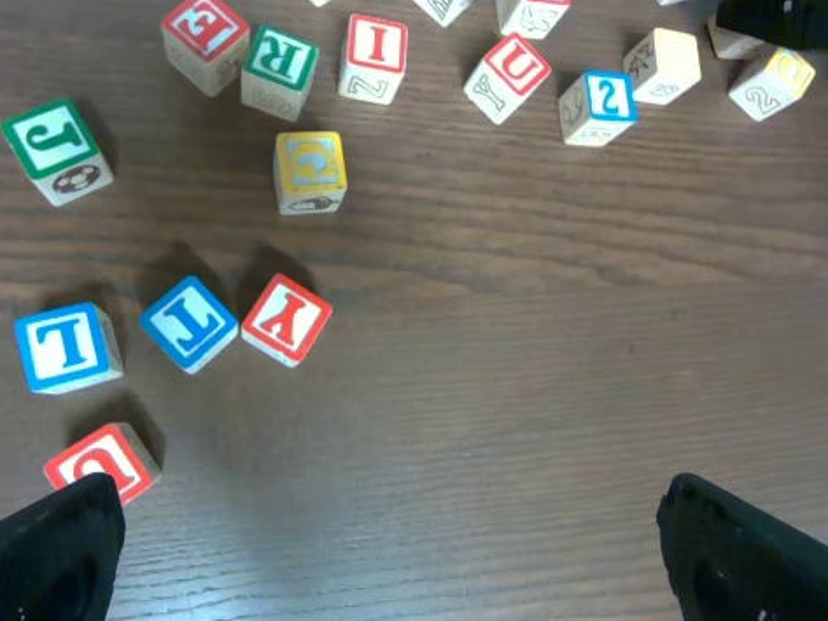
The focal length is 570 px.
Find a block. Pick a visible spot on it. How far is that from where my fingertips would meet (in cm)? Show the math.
Where the fingertips would meet: pixel (379, 508), depth ≈ 9.5 cm
Block: pixel (49, 137), depth ≈ 23.9 cm
Forward = object depth − fingertip depth = 23.9 − 9.5 = 14.4 cm
Right of the fingertips ≈ -14.1 cm
Down from the fingertips ≈ -10.6 cm
Distance = √(forward² + right² + down²) = √(14.4² + (-14.1)² + (-10.6)²) = 22.8 cm
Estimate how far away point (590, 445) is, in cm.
30.7
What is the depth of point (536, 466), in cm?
29.8
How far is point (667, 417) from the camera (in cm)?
32.2
